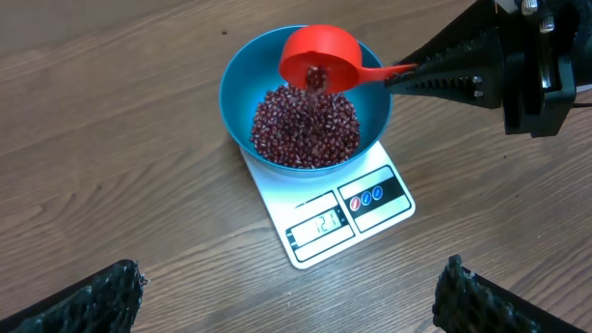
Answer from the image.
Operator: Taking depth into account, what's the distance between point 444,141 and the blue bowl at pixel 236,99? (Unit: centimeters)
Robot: About 26.2 centimeters, straight-line.
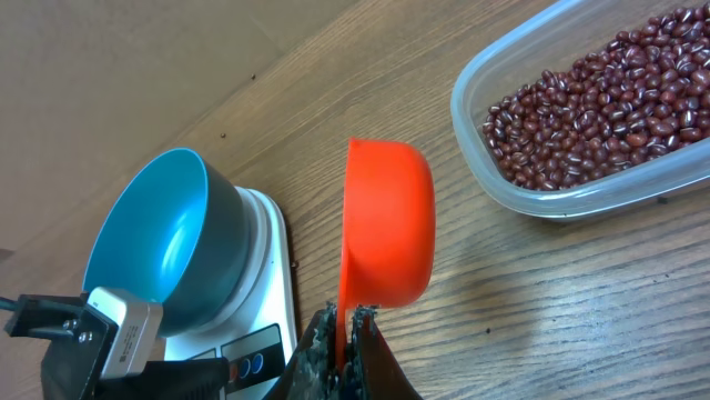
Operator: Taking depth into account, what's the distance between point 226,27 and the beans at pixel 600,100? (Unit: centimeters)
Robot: About 43.1 centimeters, straight-line.
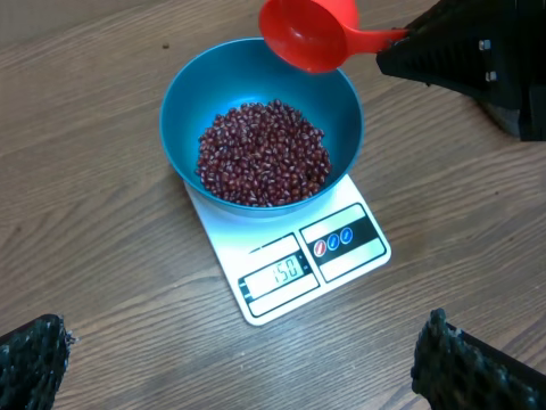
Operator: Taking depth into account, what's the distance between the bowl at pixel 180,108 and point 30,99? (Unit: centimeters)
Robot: About 23.2 centimeters, straight-line.
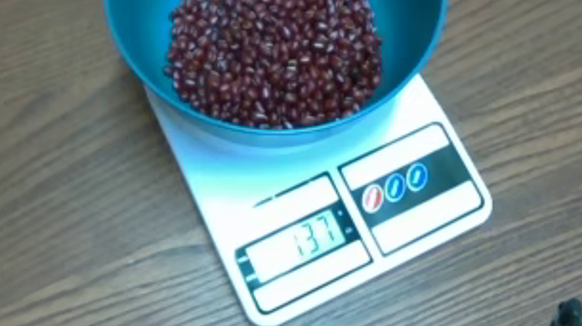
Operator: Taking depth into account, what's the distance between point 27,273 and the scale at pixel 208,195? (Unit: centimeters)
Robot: About 11.2 centimeters, straight-line.
